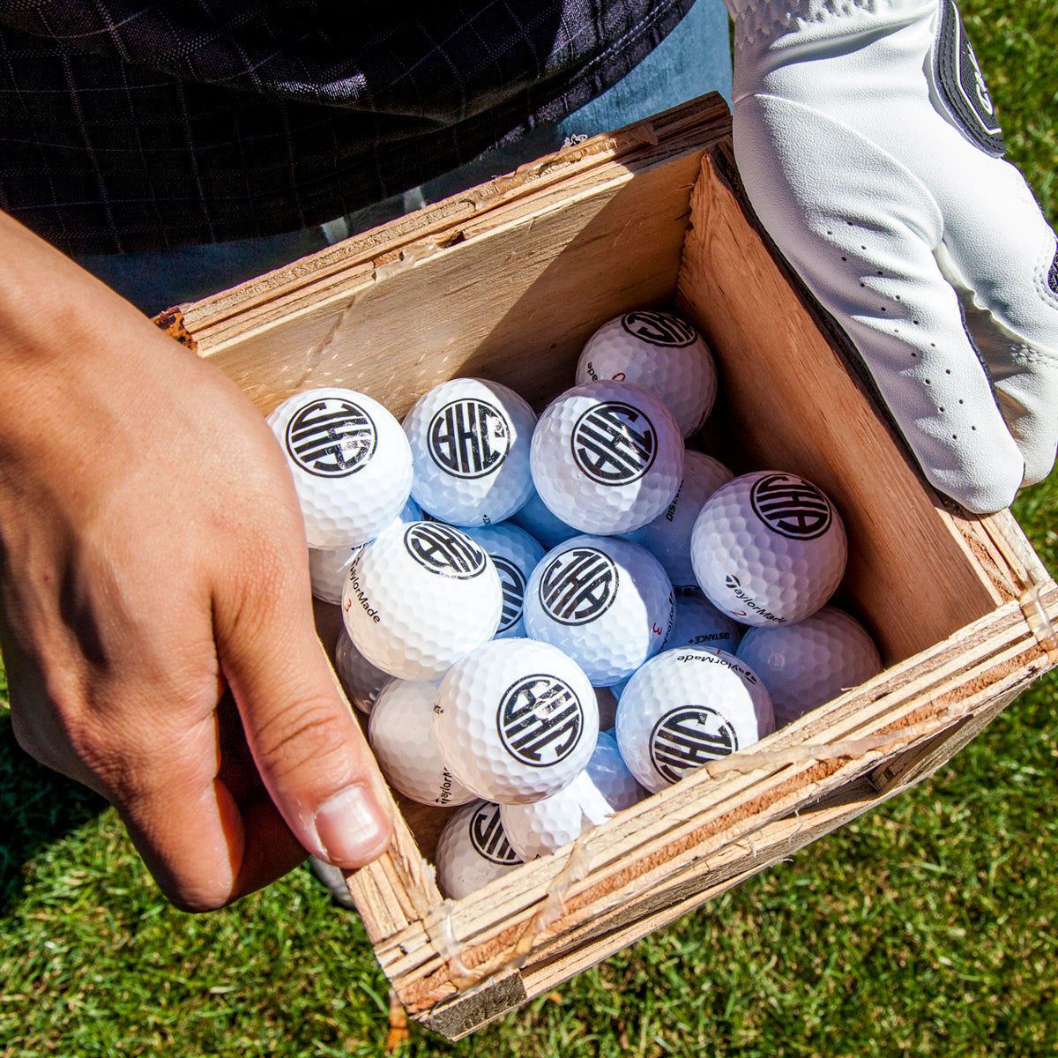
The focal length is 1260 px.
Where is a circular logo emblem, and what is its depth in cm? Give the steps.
Pixel: (689, 740)
Endpoints: (651, 756), (730, 725)
Size in the image = sqrt((730 - 651)**2 + (756 - 725)**2) = 85 px
Actual size ~ 2.3 cm
Distance = focal length * actual size / size in the image = 1260 * 2.3 / 85 = 34.1 cm
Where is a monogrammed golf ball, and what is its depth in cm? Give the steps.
Pixel: (517, 719)
Endpoints: (464, 785), (565, 656)
Size in the image = sqrt((565 - 464)**2 + (785 - 656)**2) = 164 px
Actual size ~ 4.3 cm
Distance = focal length * actual size / size in the image = 1260 * 4.3 / 164 = 33.0 cm
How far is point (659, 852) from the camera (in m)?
0.287
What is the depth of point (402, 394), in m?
0.393
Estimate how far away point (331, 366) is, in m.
0.363
